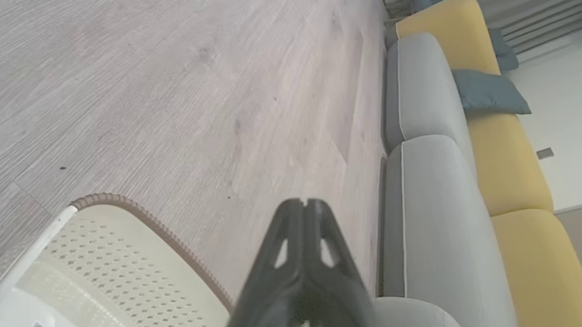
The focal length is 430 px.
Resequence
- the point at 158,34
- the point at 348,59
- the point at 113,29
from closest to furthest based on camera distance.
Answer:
the point at 113,29 < the point at 158,34 < the point at 348,59

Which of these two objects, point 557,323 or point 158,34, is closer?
point 158,34

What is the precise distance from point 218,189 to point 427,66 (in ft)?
6.406

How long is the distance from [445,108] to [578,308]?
1.046 meters

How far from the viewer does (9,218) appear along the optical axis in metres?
0.512

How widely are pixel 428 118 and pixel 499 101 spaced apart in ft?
3.461

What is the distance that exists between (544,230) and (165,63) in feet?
6.262

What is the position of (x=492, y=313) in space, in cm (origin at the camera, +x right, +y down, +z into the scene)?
(59.6, 44.6, 123.5)

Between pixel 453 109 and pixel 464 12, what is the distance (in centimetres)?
108.5

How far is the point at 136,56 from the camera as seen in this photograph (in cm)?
78.8

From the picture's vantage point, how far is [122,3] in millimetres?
797

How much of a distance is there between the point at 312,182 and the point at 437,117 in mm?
1039

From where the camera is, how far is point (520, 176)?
2.263 meters

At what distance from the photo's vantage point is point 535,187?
2.212 metres

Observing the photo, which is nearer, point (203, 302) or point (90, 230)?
point (90, 230)

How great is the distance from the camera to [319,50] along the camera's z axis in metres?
1.735

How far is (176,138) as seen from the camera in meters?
0.813

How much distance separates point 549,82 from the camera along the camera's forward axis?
337.5 centimetres

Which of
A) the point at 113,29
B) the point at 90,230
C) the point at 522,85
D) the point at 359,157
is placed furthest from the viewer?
the point at 522,85

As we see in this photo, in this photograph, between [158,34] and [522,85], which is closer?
[158,34]

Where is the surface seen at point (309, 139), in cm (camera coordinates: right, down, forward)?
(5.7, -7.6, 136.5)

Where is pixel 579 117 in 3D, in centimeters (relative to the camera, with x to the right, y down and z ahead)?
(205.7, -33.3, 292.1)

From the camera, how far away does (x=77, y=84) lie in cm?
65.5
